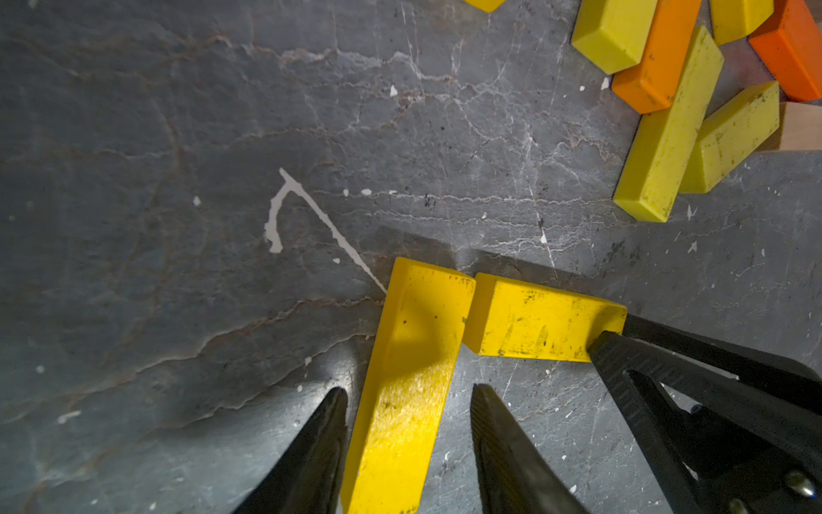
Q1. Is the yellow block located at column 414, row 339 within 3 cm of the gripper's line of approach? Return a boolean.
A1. True

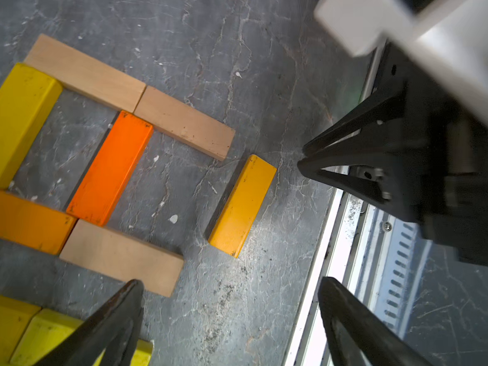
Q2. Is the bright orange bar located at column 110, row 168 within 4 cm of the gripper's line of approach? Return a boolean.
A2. False

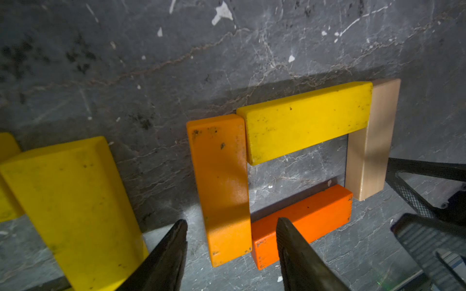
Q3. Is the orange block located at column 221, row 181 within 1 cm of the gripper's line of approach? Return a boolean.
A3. False

